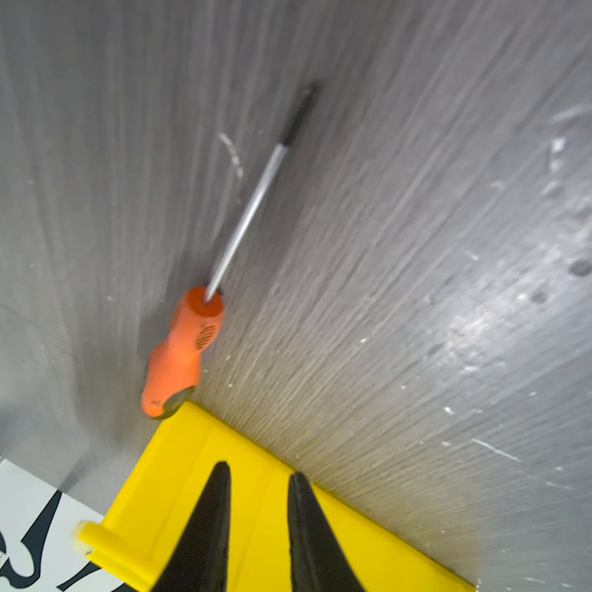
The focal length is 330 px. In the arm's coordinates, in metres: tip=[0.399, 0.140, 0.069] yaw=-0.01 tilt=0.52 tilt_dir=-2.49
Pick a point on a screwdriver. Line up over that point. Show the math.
Screwdriver: pixel (174, 371)
Spot straight below the gripper: (314, 346)
Offset right in the picture ~ -0.054 m
Offset up in the picture ~ -0.020 m
Picture right, in the arm's axes = (cos(yaw), sin(yaw)) = (cos(-0.01), sin(-0.01)) = (1.000, -0.010)
Picture up, in the arm's axes = (-sin(yaw), cos(yaw)) = (0.010, 1.000)
Move = offset right * picture right + offset up * picture up = -0.054 * (1.000, -0.010) + (-0.020) * (0.010, 1.000) = (-0.054, -0.019) m
Target = tip + move = (0.399, 0.140) + (-0.054, -0.019) = (0.345, 0.121) m
Length of the move = sqrt((-0.054)**2 + (-0.019)**2) = 0.057 m
Lined up before moving (within 0.02 m)? 0.057 >= 0.02, so no
